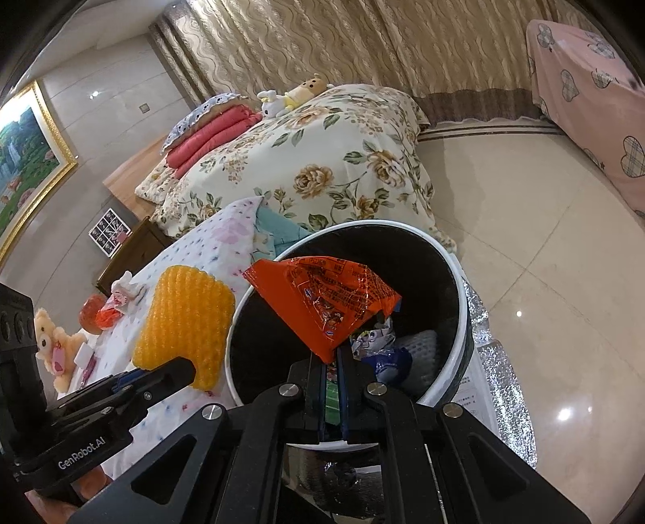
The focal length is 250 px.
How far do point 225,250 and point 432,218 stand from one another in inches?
25.45

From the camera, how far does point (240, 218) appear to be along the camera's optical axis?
0.36 metres

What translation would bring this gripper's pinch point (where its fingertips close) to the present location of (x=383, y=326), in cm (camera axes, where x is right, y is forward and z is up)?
(6.2, 14.3, -2.0)

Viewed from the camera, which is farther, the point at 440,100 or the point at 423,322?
the point at 440,100

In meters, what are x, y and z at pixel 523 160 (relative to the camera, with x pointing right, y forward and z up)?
(0.986, 0.860, 0.587)

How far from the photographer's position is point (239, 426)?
0.07 m

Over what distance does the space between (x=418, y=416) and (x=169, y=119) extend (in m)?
2.54

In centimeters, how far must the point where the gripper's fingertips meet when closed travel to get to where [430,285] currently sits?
12.1

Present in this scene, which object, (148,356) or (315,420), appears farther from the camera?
(148,356)

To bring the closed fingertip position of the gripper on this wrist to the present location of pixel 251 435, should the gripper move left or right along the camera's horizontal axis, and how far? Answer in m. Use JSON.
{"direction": "left", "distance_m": 0.023}

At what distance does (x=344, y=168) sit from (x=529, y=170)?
3.002 ft

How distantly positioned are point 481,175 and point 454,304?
1.08 metres

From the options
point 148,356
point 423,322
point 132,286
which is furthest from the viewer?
point 132,286

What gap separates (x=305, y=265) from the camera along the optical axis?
0.13 meters

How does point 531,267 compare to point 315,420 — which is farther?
point 531,267

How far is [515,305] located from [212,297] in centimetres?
68.1

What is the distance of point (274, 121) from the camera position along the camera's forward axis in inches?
37.62

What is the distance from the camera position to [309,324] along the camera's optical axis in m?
0.11

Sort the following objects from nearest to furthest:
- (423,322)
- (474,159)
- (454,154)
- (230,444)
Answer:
(230,444) < (423,322) < (474,159) < (454,154)

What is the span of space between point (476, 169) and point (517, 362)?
0.92 metres

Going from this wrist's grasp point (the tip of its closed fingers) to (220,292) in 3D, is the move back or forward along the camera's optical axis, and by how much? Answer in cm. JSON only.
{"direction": "forward", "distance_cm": 2.8}

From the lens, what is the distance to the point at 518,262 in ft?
1.92

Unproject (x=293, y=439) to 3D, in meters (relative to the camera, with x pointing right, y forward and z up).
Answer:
(-0.011, 0.069, -0.054)

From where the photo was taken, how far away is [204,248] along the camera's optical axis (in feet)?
1.02

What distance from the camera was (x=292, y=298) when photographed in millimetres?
115

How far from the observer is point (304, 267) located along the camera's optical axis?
0.13 meters

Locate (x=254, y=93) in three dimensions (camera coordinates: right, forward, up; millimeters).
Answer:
(-599, 1548, 1485)
